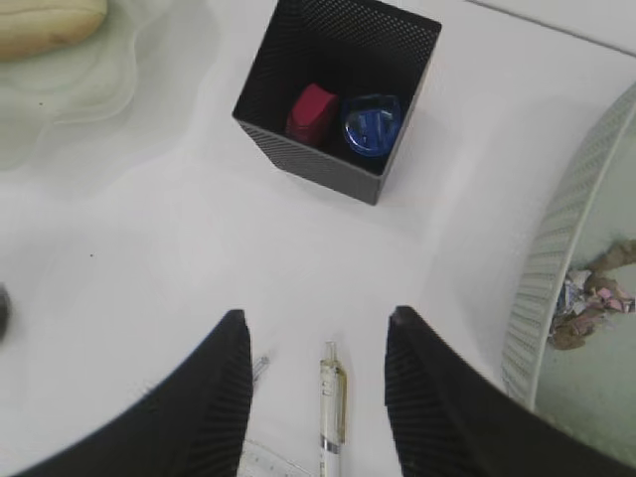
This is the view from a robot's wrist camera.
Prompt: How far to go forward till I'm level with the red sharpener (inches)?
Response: 7.0in.

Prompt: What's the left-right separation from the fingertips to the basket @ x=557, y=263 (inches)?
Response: 4.4in to the right.

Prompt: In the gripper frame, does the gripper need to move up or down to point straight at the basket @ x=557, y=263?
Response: Down.

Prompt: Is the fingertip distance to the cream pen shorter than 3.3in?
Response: Nope.

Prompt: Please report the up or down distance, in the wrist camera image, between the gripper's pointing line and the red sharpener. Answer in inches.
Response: 0.5in up.

